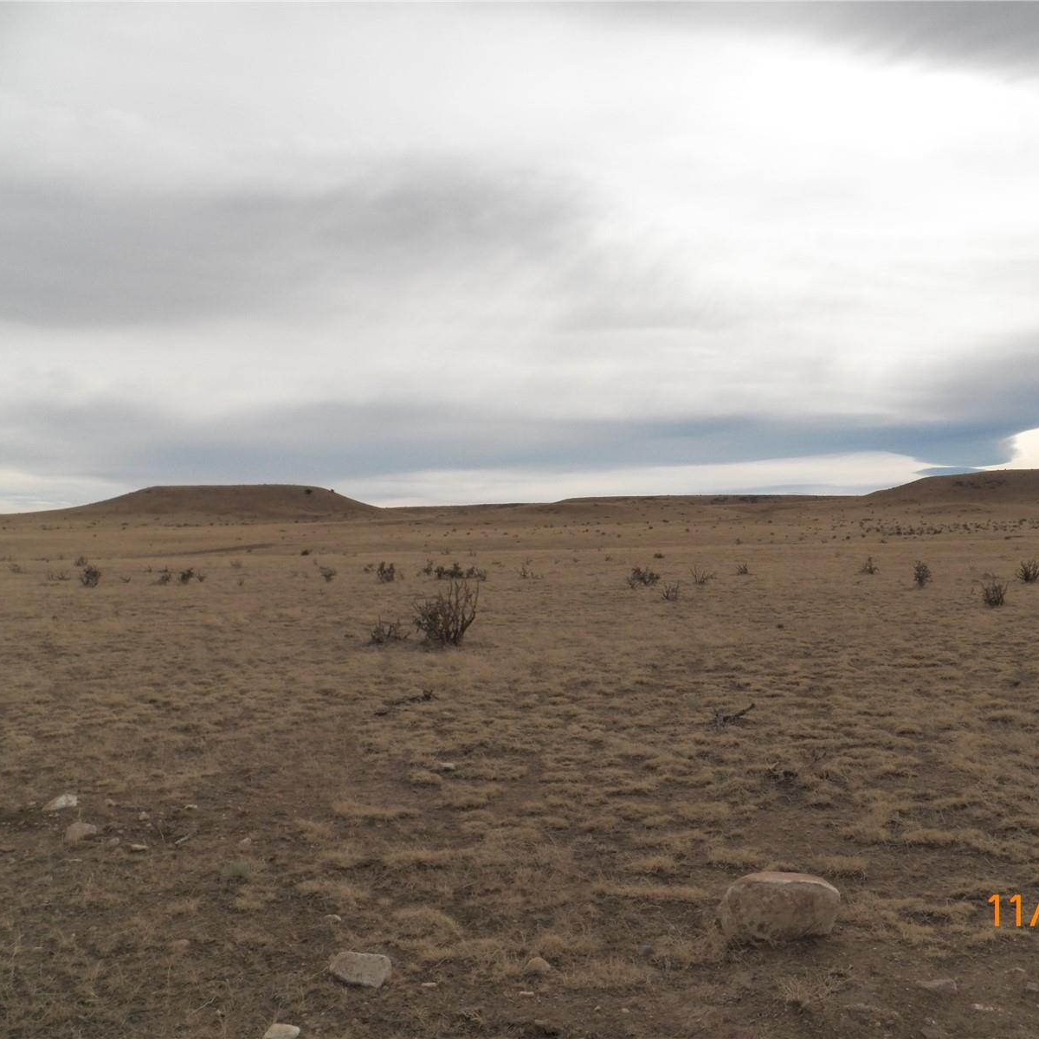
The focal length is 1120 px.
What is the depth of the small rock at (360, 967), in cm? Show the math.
Edge pixels: (328, 967), (392, 972)
Real size ≈ 22.2 cm
Apparent size = √((392 − 328)² + (972 − 967)²) = 64 px
Distance = focal length × real size / apparent size = 1120 × 22.2 / 64 = 388.5 cm
